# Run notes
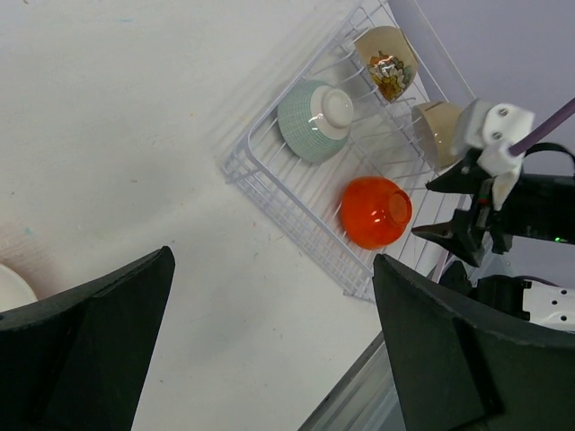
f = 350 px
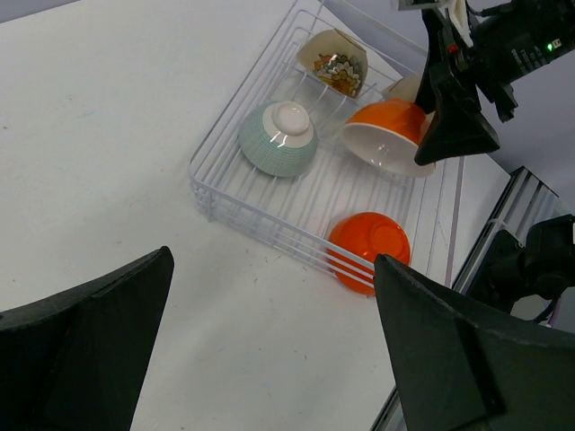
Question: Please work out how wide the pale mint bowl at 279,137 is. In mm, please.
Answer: 101 millimetres

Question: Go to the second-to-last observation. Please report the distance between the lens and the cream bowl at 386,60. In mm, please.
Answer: 479 millimetres

